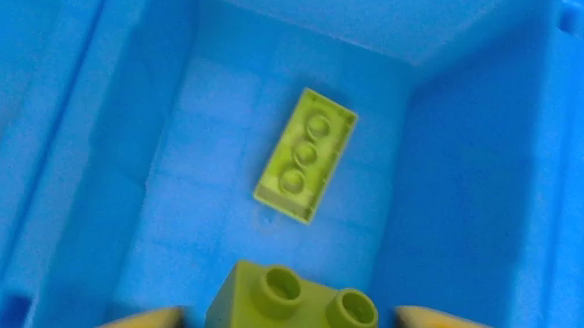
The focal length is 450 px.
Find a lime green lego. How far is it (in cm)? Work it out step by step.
Location: (299, 169)
Edges: (280, 211), (333, 102)
Size in the image = √((333 - 280)² + (211 - 102)²) = 121 px
Real size ≈ 6.4 cm
Distance from the camera = focal length × real size / size in the image = 450 × 6.4 / 121 = 23.8 cm
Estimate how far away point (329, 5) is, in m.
0.226
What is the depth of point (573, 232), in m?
0.144
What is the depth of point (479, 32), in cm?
20.2
